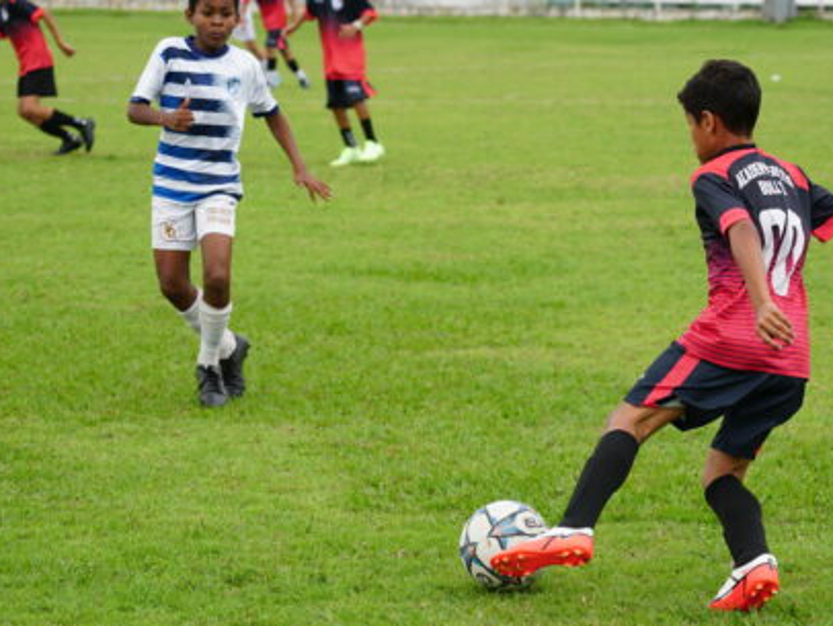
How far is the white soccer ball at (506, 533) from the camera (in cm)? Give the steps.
Endpoints: (501, 499), (501, 589)
Real size ≈ 29.1 cm
Apparent size = 589 - 499 = 90 px
Focal length ≈ 1750 px
Distance from the camera = focal length * real size / apparent size = 1750 * 29.1 / 90 = 565.8 cm
